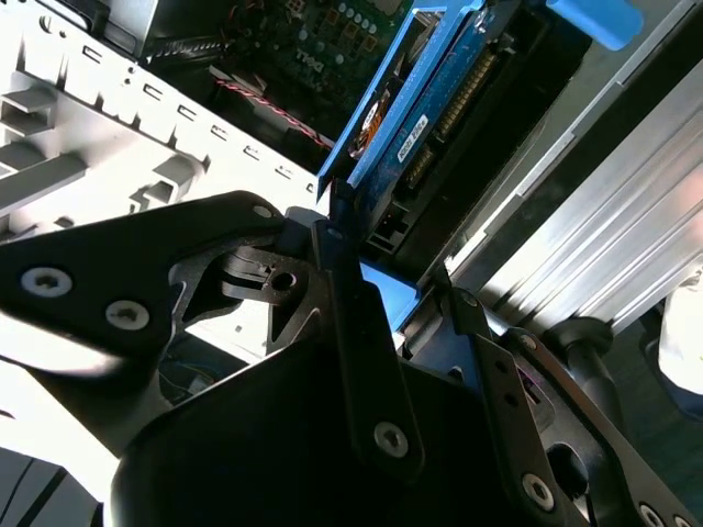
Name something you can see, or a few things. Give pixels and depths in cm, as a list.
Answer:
- disk (419, 111): 12.9 cm

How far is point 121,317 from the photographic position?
0.068 metres

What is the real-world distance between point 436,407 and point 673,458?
2.072 m

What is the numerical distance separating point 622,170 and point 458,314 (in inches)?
15.46

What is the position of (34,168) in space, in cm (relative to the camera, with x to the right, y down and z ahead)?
(-30.7, -9.0, 42.0)

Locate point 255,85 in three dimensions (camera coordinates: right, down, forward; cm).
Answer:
(-6.7, -12.4, 30.5)

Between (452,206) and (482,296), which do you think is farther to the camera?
(482,296)

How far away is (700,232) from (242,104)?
1.516ft

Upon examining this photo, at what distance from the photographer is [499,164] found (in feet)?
0.399

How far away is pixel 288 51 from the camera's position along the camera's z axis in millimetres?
377

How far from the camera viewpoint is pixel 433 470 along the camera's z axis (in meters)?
0.070

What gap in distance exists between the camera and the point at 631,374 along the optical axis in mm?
1452

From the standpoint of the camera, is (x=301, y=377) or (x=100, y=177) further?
(x=100, y=177)

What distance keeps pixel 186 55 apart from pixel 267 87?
0.065m

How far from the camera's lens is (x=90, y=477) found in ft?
0.218

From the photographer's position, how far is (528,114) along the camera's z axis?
11.5 cm

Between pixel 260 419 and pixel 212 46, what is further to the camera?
pixel 212 46

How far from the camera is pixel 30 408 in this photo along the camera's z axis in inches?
2.63
